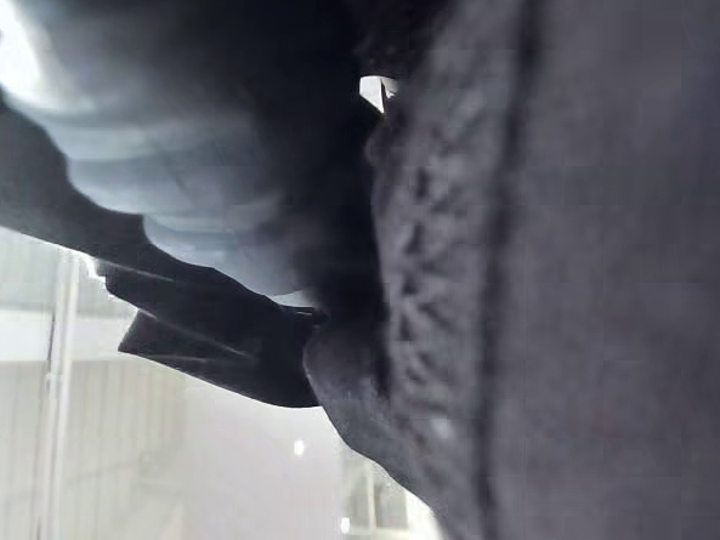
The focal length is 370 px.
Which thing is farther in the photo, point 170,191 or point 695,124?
point 170,191

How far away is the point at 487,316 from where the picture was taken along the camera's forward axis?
31mm

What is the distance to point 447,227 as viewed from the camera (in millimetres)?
33

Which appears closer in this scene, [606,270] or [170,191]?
[606,270]

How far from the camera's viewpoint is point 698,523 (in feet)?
0.058

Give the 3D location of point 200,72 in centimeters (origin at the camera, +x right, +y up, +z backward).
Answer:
(-1.5, 1.9, -3.5)

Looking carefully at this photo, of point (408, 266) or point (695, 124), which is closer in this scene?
point (695, 124)

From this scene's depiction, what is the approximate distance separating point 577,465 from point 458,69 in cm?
3.1

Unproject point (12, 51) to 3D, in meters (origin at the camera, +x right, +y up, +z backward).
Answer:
(-0.031, 0.020, -0.033)

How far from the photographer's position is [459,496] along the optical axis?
35mm

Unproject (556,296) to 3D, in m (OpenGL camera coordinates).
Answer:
(0.013, -0.002, -0.025)

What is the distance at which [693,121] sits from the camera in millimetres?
18

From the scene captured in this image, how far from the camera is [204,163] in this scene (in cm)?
4.2

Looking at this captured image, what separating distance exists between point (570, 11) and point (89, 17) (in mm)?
36

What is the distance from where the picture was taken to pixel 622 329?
0.83 inches

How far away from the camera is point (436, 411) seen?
37 millimetres

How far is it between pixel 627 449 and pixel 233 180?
0.044m

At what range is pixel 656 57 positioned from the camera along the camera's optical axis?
0.019 m

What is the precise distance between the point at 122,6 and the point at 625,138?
0.126ft
